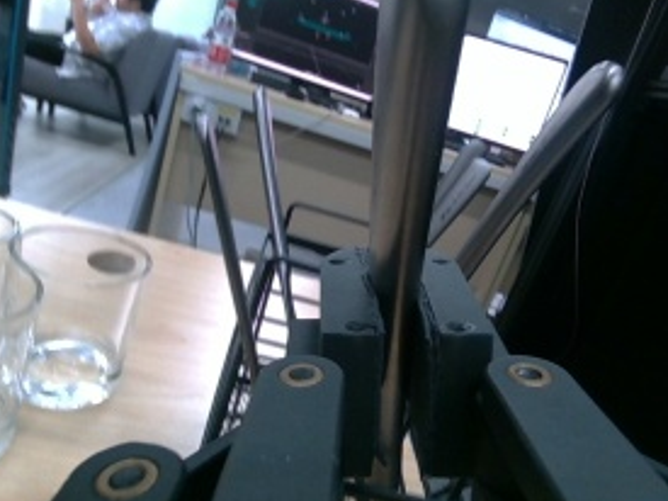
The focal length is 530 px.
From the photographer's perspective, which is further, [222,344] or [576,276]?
[576,276]

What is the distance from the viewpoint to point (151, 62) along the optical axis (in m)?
3.361

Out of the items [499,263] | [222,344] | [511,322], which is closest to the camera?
[222,344]

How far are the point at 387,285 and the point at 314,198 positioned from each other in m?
1.649

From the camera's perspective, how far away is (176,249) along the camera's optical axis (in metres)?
0.549

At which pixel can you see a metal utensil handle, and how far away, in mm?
[411, 152], 75 mm

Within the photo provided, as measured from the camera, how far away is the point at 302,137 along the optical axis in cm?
165.3

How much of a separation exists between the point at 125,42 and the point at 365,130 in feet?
7.074

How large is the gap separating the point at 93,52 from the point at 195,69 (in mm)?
1899

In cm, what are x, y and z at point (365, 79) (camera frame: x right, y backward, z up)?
(12.2, -204.4, 66.0)

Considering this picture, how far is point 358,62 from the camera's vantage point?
79.47 inches

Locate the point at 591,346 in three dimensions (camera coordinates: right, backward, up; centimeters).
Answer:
(63.3, -128.1, -23.6)

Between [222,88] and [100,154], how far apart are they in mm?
1878

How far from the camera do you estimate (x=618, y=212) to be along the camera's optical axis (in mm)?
1272

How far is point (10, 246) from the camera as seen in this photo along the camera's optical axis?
0.912 feet

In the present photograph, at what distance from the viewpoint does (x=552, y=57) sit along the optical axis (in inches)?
74.56

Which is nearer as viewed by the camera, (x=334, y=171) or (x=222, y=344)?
(x=222, y=344)

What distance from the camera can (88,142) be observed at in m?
3.288
